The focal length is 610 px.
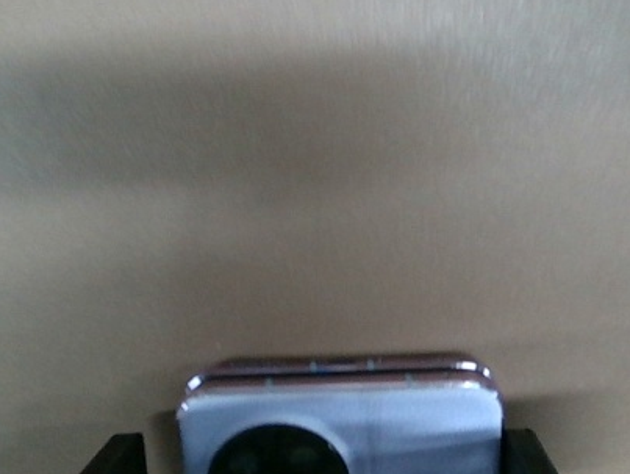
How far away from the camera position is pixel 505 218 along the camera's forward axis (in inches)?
5.44

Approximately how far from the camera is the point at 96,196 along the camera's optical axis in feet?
0.46

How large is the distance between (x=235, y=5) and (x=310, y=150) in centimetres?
3.5

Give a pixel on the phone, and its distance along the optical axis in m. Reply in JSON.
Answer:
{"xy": [343, 462], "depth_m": 0.143}

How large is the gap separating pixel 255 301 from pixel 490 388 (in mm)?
59

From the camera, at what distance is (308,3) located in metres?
0.13

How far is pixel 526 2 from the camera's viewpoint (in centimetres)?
12.6

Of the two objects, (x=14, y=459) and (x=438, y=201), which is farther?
(x=14, y=459)

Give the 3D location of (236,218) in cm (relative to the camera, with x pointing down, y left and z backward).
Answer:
(-0.4, 1.8, -14.1)

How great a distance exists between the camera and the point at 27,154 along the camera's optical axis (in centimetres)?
14.0

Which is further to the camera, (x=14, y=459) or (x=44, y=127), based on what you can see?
(x=14, y=459)

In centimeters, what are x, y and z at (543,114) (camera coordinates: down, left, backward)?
(-2.8, -5.2, -13.2)

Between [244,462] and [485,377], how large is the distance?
0.06m

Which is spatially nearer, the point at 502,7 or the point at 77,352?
the point at 502,7

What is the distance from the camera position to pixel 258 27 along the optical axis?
5.14 inches

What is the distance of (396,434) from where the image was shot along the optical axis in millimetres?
142

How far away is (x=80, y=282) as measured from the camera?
0.15 metres

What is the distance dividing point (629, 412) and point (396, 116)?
96 millimetres
